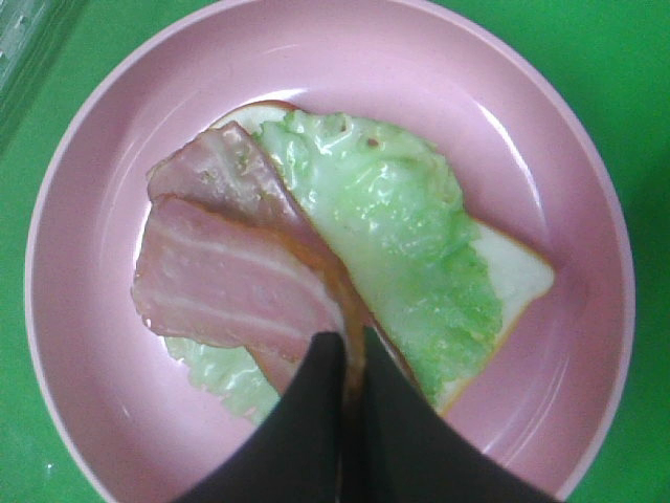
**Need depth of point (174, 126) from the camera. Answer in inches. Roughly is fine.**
The distance from the camera to point (174, 126) is 8 in.

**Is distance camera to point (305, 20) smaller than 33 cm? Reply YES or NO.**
YES.

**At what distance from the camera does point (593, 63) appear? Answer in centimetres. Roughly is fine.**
The camera sees point (593, 63) at a depth of 19 cm.

